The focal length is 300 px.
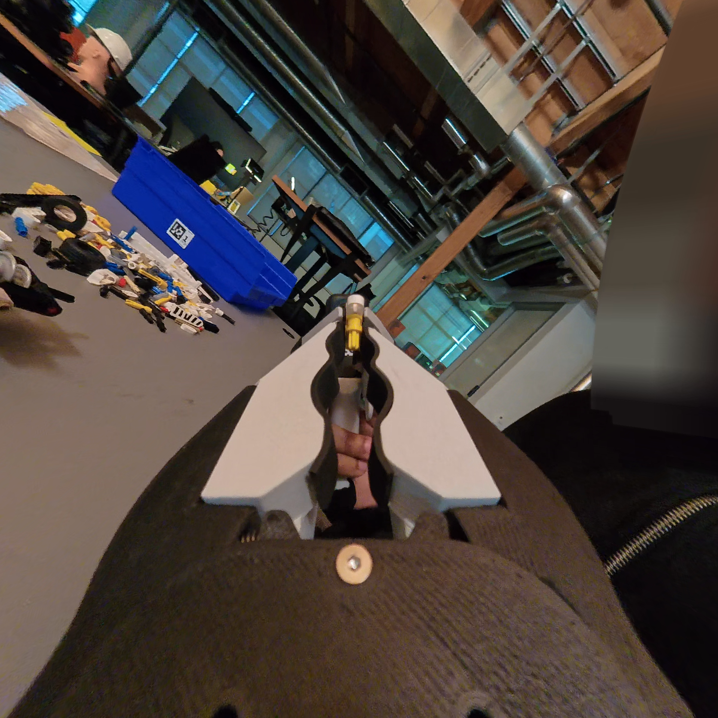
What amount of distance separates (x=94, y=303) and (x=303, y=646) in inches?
11.48

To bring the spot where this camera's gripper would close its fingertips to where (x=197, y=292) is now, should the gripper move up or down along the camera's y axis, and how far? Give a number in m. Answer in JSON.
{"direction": "up", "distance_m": 0.071}

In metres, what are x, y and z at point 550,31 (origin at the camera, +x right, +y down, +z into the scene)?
(1.478, -2.529, 2.327)

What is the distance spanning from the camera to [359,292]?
84.91 inches

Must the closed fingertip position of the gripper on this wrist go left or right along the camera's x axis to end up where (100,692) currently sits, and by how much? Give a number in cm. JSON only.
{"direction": "left", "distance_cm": 3.3}

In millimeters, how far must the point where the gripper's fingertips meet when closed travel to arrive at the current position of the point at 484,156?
3630

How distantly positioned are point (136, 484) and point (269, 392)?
0.11 m

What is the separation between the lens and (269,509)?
0.06 metres

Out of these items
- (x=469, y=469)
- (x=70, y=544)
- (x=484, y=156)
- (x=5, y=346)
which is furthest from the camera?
(x=484, y=156)

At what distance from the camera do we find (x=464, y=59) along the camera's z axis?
217.0 cm

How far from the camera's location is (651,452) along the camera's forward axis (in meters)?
0.22

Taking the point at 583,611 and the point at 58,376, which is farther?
the point at 58,376

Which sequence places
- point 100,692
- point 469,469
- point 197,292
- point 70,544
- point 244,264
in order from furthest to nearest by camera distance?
point 244,264 > point 197,292 > point 70,544 > point 469,469 > point 100,692

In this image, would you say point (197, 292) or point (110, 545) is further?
point (197, 292)

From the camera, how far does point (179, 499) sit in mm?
64

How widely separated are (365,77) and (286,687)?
5.39 metres

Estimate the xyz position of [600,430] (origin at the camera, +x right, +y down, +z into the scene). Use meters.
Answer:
(0.206, 0.061, 0.257)

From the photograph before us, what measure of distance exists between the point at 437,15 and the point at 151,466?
3.20m

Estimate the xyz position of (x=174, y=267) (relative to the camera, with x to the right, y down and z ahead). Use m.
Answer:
(-0.261, -0.130, 0.427)

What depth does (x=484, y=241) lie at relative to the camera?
3.99 metres

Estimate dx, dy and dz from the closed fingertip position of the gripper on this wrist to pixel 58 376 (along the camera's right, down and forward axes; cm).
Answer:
(-16.3, 2.4, 1.1)

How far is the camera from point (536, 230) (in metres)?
2.62

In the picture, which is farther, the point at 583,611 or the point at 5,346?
the point at 5,346

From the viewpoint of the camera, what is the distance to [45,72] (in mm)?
1704

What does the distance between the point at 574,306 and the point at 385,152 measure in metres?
3.35

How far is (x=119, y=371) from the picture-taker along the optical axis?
0.20 m

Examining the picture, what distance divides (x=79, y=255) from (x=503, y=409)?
3.33m
